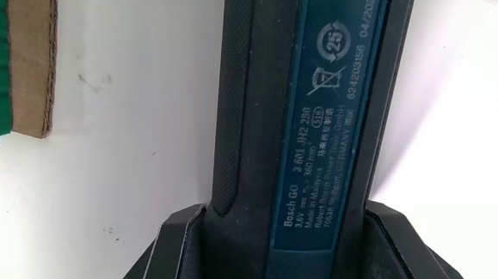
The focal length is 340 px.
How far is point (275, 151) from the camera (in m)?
0.064
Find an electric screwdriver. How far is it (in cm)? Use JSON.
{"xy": [298, 130], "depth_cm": 6.2}
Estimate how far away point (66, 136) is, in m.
0.088
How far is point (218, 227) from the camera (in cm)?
7.6
